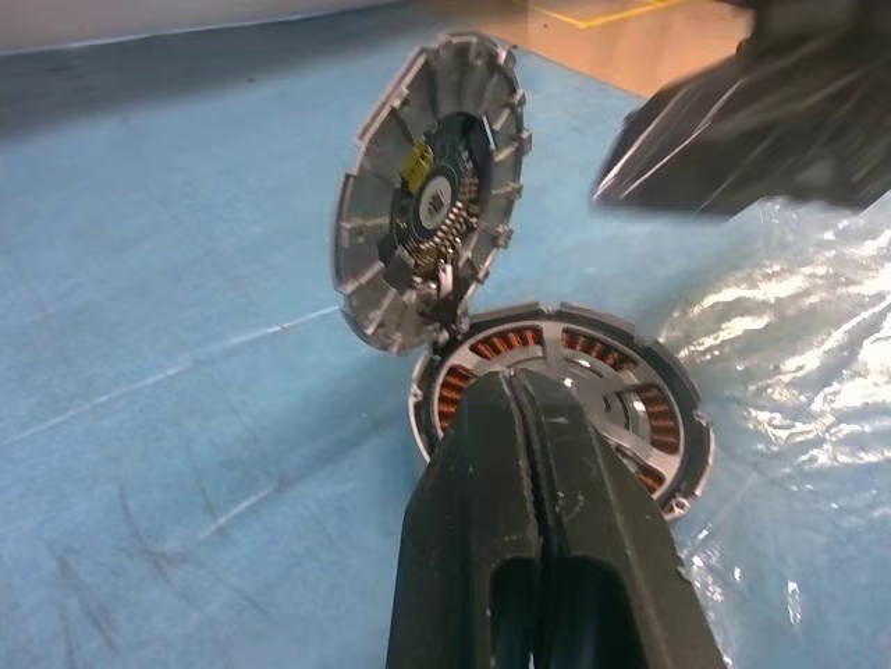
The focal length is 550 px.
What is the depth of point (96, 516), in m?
0.173
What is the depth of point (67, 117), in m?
0.381
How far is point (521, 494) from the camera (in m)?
0.066
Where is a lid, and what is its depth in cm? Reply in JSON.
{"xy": [432, 187], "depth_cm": 15.7}
